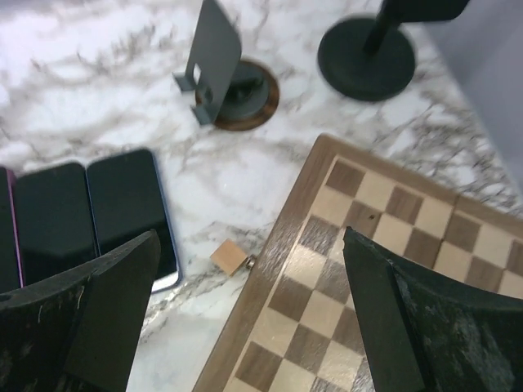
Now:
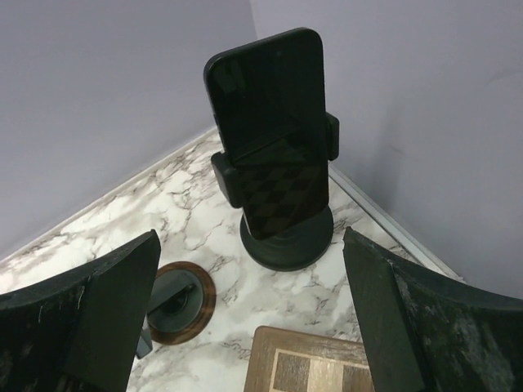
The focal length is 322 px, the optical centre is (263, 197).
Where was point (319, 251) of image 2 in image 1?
[391, 91]
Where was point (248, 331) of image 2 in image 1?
[304, 141]
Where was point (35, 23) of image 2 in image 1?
out of view
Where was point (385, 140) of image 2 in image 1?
out of view
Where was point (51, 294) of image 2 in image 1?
on the gripper
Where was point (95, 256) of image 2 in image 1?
[154, 27]
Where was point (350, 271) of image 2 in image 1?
on the gripper
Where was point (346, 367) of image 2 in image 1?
[397, 186]
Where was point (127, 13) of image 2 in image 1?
out of view
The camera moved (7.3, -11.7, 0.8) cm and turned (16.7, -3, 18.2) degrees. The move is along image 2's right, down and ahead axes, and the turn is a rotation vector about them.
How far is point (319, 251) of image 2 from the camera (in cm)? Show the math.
In image 1: (391, 91)
Lens distortion: small
Without the rotation = (391, 91) rotated by (-16.7, 3, -18.2) degrees = (378, 151)
Parallax in y = 151 - 251 = -100 px
Pixels from centre = 151 - 197 = -46 px
Depth = (focal length × move down - pixels from centre × move ahead) / parallax = (322 × (-11.7) - (-46) × 0.8) / (-100) = (-3767.4 - (-36.8)) / (-100) = -3730.6 / (-100) = 37.3 cm
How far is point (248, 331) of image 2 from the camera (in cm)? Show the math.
In image 1: (304, 141)
Lens distortion: small
Without the rotation = (304, 141) rotated by (-16.7, 3, -18.2) degrees = (316, 221)
Parallax in y = 221 - 331 = -110 px
Pixels from centre = 221 - 197 = 24 px
Depth = (focal length × move down - pixels from centre × move ahead) / parallax = (322 × (-11.7) - 24 × 0.8) / (-110) = (-3767.4 - 19.2) / (-110) = -3786.6 / (-110) = 34.4 cm
